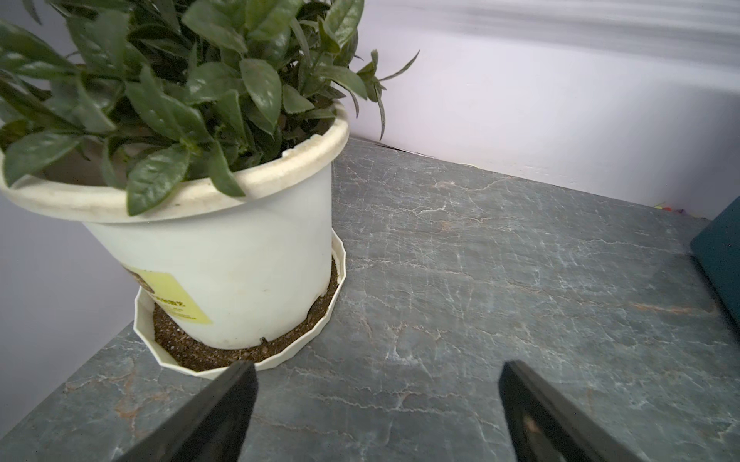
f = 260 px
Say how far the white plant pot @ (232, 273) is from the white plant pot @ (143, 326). 11.7 centimetres
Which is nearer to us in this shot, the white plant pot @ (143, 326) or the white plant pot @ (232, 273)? the white plant pot @ (232, 273)
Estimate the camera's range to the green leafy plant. 9.6 centimetres
